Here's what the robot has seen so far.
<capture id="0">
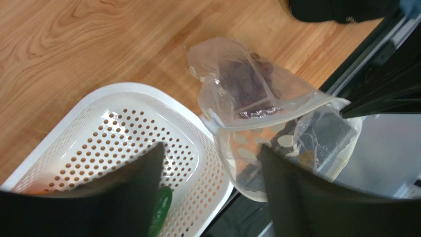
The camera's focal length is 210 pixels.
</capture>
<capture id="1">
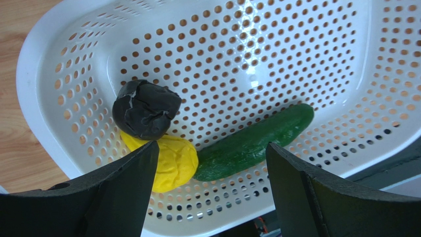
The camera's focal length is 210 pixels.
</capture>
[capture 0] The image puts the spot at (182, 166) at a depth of 381 mm.
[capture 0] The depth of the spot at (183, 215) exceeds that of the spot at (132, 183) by 277 mm.
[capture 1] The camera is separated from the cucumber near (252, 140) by 248 mm.
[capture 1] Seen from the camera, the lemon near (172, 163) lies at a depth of 210 mm.
